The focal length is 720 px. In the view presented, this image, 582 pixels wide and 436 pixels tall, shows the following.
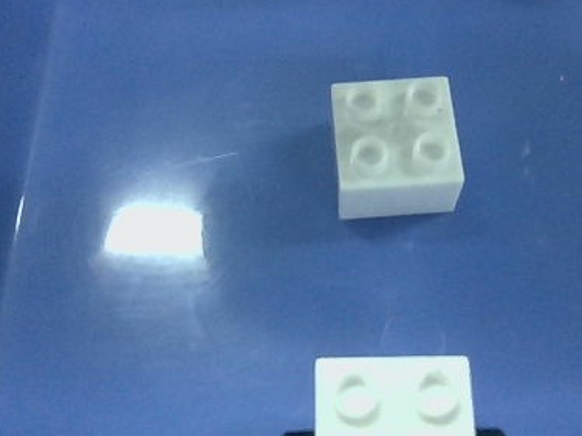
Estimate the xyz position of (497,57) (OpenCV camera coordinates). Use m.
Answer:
(0.064, -0.049, 0.218)

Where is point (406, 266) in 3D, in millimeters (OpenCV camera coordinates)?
(31, 13, 194)

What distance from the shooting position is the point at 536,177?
0.664 feet

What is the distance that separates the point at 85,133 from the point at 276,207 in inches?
2.41

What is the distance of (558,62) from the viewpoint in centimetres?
21.7

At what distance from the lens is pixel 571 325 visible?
18.5cm

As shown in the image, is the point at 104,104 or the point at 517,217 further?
the point at 104,104

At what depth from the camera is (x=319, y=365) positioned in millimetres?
147

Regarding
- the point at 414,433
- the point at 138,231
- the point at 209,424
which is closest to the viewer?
the point at 414,433

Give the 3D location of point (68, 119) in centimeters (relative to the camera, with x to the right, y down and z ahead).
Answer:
(-6.5, -2.9, 21.7)

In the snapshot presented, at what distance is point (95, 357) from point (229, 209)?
53 millimetres

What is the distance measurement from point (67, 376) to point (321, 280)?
6.9cm

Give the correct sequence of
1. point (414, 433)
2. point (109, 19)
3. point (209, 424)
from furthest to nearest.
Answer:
point (109, 19)
point (209, 424)
point (414, 433)

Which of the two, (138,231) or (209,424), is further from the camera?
(138,231)

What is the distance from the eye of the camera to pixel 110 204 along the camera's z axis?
8.11 inches

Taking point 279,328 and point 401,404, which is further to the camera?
point 279,328

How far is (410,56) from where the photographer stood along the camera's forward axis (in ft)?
0.723

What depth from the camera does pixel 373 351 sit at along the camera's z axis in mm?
186

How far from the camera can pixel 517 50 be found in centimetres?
21.9

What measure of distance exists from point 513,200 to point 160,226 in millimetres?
99

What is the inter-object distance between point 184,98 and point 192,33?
0.024 metres

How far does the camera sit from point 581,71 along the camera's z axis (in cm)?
21.5

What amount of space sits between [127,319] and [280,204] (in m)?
0.051
